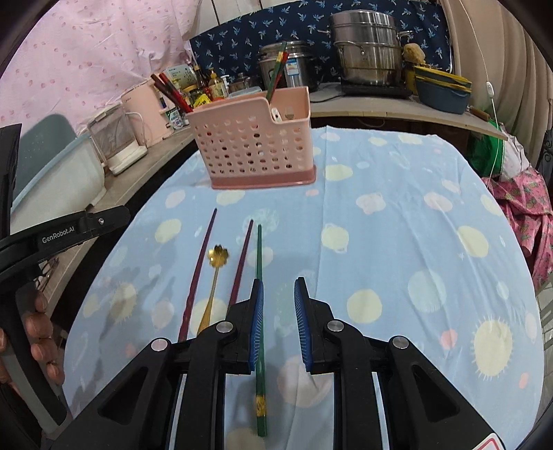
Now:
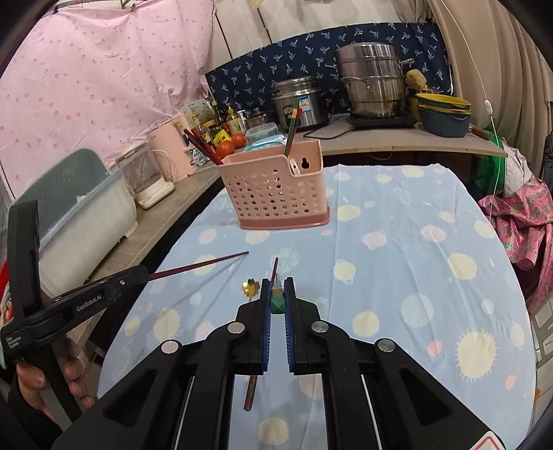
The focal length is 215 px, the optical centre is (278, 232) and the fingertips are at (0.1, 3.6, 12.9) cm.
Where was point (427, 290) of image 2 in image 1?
[437, 266]
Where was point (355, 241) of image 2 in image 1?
[347, 204]
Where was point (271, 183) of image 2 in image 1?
[248, 131]
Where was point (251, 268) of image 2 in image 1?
[221, 234]
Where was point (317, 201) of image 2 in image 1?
[301, 154]
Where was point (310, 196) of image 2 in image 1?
[294, 148]
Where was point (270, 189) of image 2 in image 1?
[246, 139]
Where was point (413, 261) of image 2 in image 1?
[418, 230]
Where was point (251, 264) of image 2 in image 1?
[221, 229]
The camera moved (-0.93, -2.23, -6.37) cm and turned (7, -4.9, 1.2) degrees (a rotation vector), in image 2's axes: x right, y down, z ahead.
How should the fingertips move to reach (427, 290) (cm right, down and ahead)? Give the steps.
In image 1: (437, 266)
Lens distortion: significant, but it mostly cancels in the depth
Corrected for the turn = (437, 266) rotated by (-7, 4.9, -1.2) degrees = (474, 293)
Parallax in x = 474 - 427 = 47 px
Pixels from centre = 474 - 278 = 196 px
Depth = (focal length * move right - pixels from centre * move ahead) / parallax = (215 * (-0.93) - 196 * (-6.37)) / 47 = (-199.95 - (-1248.52)) / 47 = 1048.57 / 47 = 22.3 cm
Right of the camera ~ 19.6 cm
Down from the camera ~ 7.5 cm
From the fingertips = (right, down, depth) - fingertips = (19.6, 7.5, 22.3) - (0.1, 3.6, 12.9) = (19.5, 3.9, 9.4) cm
Is that point where the fingertips would close? no
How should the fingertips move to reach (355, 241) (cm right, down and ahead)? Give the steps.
In image 1: (347, 204)
Lens distortion: too large to triangulate
Estimated depth ~ 33.5 cm
Right of the camera ~ 12.7 cm
Down from the camera ~ 1.4 cm
From the fingertips = (right, down, depth) - fingertips = (12.7, 1.4, 33.5) - (0.1, 3.6, 12.9) = (12.6, -2.2, 20.6) cm
Is that point where the fingertips would close? no
